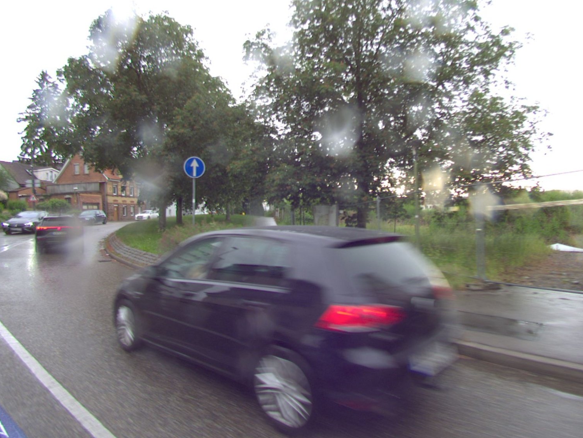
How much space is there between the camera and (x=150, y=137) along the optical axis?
18591 millimetres

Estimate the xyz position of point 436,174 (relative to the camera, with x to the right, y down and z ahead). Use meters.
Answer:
(4.41, -1.31, 11.68)

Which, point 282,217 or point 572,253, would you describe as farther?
point 282,217

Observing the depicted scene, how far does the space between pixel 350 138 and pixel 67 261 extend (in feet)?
37.7

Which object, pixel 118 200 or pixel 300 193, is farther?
pixel 118 200

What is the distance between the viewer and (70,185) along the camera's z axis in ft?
175

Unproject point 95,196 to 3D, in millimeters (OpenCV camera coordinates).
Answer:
(-25728, -2843, 51243)

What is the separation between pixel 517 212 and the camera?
13487mm

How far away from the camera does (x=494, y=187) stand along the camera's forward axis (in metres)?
12.9

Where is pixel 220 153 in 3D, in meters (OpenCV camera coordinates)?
(-3.38, -3.01, 18.49)

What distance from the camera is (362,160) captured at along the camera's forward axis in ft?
46.2

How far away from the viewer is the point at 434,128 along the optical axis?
1541 cm

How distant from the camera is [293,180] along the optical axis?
12797 mm

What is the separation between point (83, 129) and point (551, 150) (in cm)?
2042

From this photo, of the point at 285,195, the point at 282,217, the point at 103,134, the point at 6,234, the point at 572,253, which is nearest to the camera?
the point at 285,195

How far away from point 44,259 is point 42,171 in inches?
2017

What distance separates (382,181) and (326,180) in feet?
8.11

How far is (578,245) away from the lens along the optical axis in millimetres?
19513

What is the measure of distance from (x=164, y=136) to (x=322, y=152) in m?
8.85

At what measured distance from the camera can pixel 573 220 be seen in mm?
21222

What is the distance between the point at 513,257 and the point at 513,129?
4335 mm

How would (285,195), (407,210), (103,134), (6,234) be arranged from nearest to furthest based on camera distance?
1. (285,195)
2. (407,210)
3. (103,134)
4. (6,234)

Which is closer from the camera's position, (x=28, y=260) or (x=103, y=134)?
(x=28, y=260)
